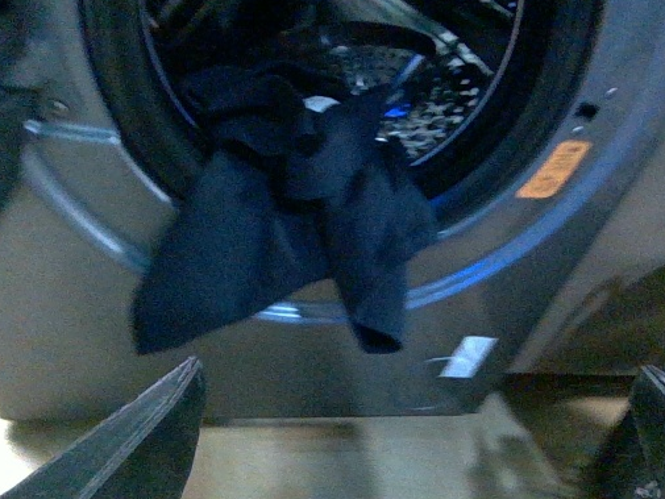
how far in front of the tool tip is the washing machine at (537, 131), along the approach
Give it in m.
0.384 meters.

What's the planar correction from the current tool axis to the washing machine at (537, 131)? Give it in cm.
Right by 14.4 centimeters, down by 4.7 centimeters.

